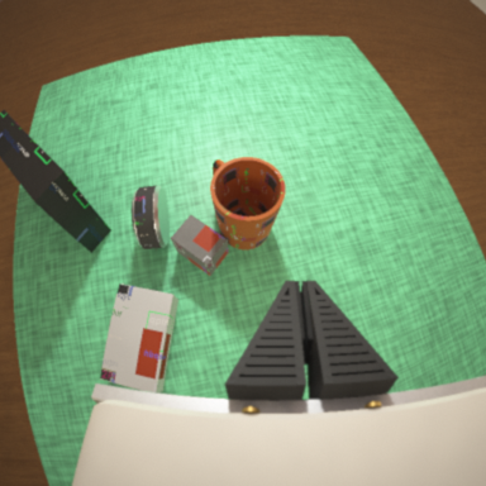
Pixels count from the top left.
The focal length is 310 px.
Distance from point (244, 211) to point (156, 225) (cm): 14.0 cm
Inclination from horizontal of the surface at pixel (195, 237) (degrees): 0°
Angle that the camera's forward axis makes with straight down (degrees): 22°
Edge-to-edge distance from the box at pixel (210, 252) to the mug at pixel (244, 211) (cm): 0.7 cm
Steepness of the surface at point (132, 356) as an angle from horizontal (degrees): 0°
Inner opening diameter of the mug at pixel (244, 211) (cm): 7.8 cm
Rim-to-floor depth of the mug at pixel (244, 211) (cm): 10.2 cm
